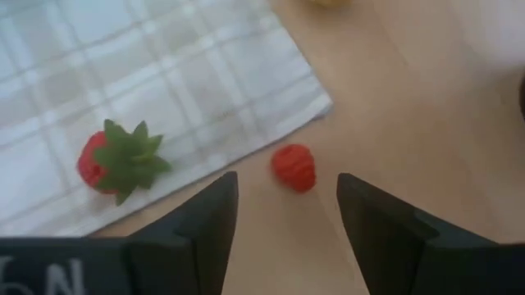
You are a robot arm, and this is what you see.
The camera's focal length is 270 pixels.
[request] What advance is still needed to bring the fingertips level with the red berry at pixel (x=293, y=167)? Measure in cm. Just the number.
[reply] 3.6
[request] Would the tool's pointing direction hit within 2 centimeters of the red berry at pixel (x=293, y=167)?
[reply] Yes.
